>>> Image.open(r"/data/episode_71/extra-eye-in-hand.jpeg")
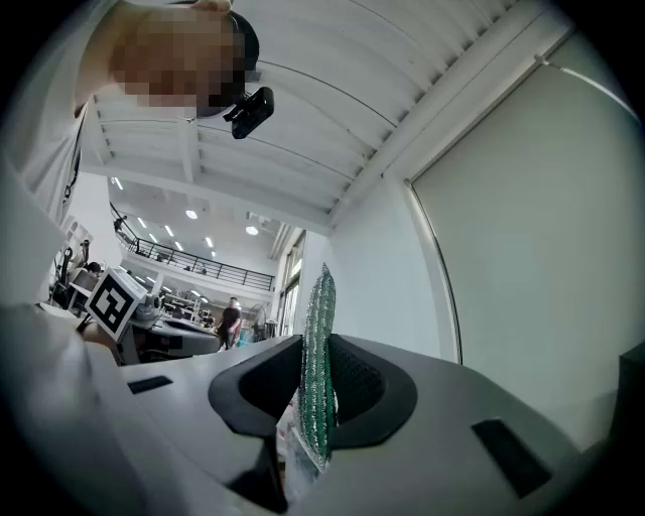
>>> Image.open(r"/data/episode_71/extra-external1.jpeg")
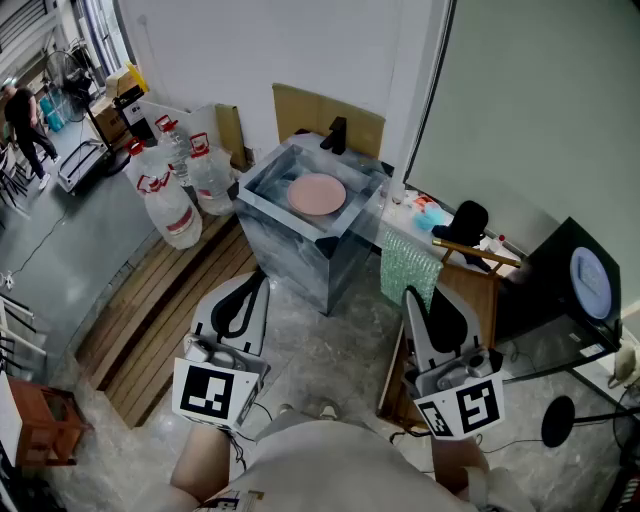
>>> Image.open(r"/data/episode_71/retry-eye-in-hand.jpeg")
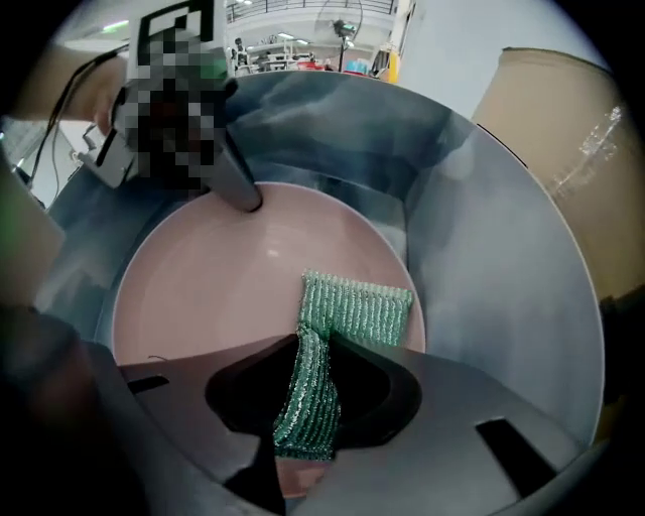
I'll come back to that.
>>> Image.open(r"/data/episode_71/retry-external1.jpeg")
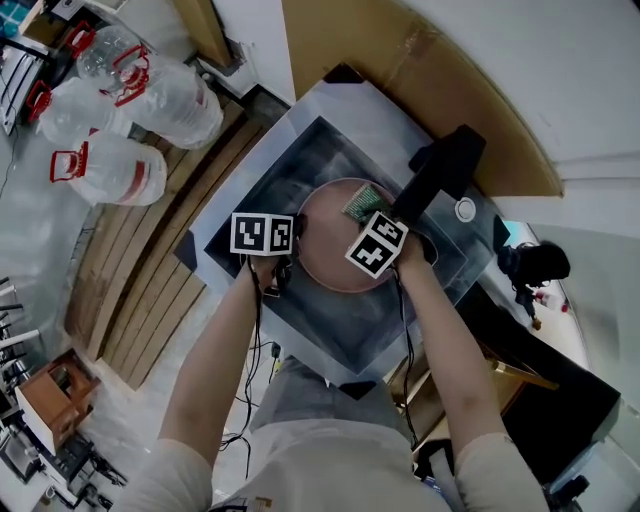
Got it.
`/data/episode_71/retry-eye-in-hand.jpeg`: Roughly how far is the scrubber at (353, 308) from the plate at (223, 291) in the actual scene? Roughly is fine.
Around 0.1 m.
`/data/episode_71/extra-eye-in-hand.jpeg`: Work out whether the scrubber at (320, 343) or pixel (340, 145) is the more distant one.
Pixel (340, 145) is farther.
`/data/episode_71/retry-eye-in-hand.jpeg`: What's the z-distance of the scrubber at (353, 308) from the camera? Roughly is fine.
Roughly 0.1 m.
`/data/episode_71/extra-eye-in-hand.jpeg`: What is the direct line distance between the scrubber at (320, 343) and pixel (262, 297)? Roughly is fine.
Just about 6.5 m.
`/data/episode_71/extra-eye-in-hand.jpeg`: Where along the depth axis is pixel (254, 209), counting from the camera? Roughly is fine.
I'd estimate 1.8 m.
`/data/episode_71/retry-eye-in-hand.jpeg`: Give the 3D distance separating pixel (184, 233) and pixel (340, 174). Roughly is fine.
About 0.2 m, straight-line.
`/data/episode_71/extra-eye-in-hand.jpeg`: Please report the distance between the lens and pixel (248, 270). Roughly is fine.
Close to 6.0 m.
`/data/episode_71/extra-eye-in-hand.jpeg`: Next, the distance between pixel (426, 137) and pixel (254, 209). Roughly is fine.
1.9 m
